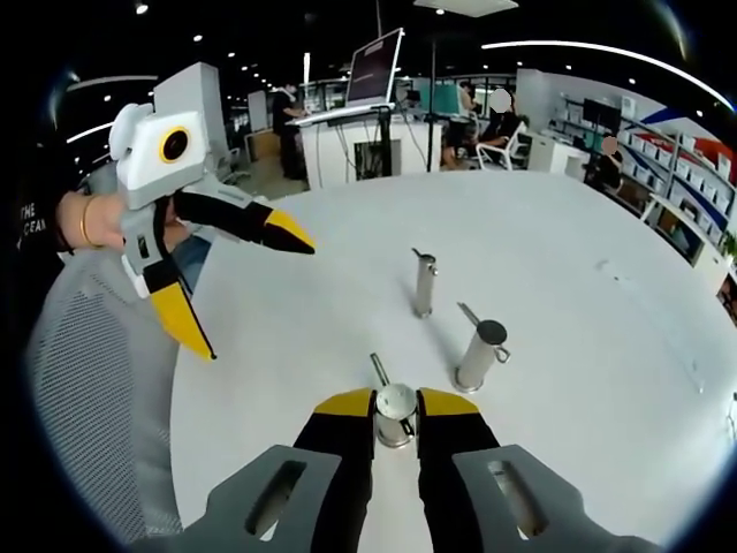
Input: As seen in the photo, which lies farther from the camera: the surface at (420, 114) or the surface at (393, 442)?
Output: I think the surface at (420, 114).
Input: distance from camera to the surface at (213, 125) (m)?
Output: Estimated at 2.550 metres.
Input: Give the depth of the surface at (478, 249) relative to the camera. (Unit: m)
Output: Close to 0.305 metres.
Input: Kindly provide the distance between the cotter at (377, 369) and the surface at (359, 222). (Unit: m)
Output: About 0.243 metres, straight-line.
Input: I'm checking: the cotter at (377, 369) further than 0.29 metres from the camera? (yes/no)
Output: No
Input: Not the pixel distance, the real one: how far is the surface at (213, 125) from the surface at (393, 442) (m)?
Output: I get 4.453 metres.
